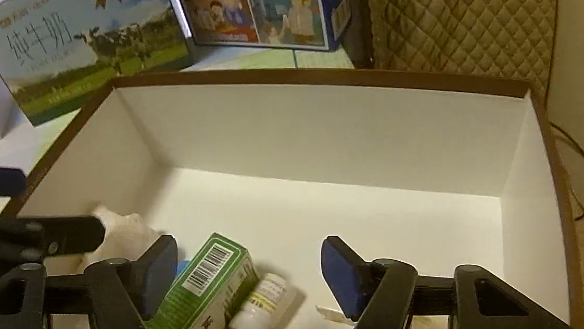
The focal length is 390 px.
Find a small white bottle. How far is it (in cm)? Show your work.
Position in the image: (269, 296)
Endpoints: (247, 297), (274, 315)
Size in the image = √((274 - 247)² + (315 - 297)²) = 32 px
Real size ≈ 2.2 cm
Depth = focal length · real size / size in the image = 390 · 2.2 / 32 = 26.8 cm
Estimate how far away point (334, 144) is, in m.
0.301
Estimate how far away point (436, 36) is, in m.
0.556
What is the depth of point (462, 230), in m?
0.269
